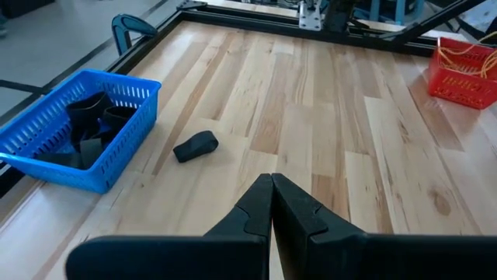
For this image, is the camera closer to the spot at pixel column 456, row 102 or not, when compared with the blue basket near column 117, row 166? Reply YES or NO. NO
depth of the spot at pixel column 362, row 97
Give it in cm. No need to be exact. 43 centimetres
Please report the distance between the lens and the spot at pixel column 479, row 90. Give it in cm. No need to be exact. 40 centimetres
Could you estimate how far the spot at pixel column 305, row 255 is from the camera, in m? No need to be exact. 0.06 metres
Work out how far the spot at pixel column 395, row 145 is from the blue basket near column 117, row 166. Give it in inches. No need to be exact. 14 inches
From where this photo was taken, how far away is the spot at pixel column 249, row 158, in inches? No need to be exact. 13 inches
